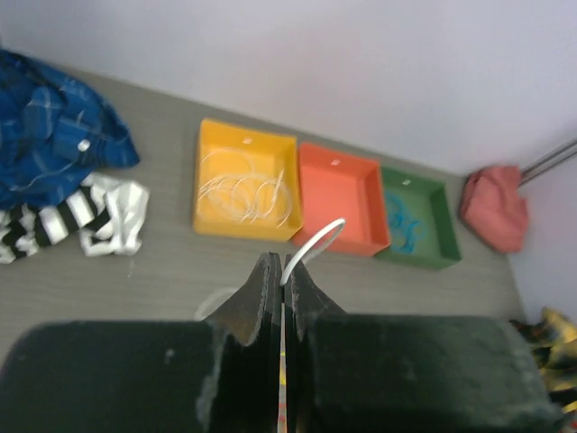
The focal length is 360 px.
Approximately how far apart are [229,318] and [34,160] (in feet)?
1.754

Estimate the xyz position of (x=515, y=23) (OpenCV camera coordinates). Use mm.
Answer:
(372, -320, 576)

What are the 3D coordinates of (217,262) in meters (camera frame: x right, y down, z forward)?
(-0.120, 0.073, 0.592)

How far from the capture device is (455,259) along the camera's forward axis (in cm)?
73.9

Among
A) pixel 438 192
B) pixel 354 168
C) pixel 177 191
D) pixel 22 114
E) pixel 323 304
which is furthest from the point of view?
pixel 438 192

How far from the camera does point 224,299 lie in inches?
22.39

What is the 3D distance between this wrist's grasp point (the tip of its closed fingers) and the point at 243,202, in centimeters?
51.5

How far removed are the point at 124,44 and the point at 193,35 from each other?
0.413 feet

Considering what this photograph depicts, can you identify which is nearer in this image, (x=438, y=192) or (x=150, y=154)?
(x=150, y=154)

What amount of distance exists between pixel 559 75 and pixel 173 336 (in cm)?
86.7

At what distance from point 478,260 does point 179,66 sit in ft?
2.544

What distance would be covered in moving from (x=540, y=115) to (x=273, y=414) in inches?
35.72

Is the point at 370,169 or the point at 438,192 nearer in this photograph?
the point at 370,169

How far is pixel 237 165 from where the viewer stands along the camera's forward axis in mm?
688

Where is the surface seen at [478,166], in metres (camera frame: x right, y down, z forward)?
(0.494, -0.136, 0.920)

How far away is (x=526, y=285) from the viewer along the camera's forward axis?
2.834 ft

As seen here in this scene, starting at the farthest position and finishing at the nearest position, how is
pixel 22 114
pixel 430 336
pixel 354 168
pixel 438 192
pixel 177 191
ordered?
pixel 438 192 > pixel 354 168 > pixel 177 191 > pixel 22 114 > pixel 430 336

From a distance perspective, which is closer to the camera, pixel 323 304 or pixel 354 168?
pixel 323 304

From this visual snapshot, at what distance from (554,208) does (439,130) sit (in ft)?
1.149

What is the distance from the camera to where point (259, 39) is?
0.607 m

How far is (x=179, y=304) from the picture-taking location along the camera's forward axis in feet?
1.769

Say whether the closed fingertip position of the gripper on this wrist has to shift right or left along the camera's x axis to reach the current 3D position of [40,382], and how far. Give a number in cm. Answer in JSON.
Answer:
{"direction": "left", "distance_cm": 1.8}

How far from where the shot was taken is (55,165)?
19.68 inches

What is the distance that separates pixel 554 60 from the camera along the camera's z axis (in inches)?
25.05

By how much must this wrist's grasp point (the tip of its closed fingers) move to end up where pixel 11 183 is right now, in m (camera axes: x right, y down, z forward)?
(-0.339, -0.061, 0.281)

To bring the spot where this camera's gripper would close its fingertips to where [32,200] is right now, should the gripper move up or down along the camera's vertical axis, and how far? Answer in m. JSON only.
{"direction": "up", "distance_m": 0.042}

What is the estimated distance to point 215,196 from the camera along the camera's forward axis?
0.639 metres
